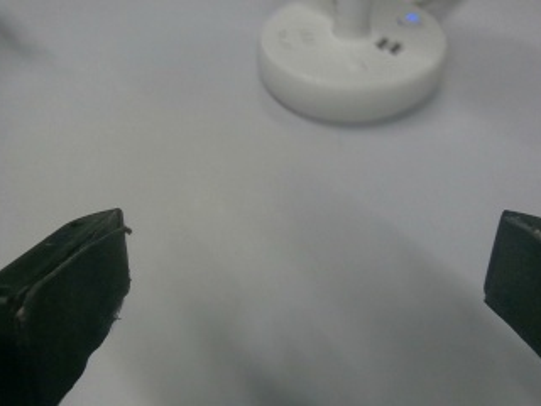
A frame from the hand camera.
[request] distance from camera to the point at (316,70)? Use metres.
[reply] Approximately 0.206 m.
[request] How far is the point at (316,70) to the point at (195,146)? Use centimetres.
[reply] Roughly 8.2 cm in a straight line.
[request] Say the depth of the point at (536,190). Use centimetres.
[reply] It's roughly 18.5 cm from the lens.
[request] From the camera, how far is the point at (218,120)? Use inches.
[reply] Estimated at 9.0 in.
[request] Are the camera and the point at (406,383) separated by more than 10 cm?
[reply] Yes
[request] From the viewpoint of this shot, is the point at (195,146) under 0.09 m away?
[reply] No
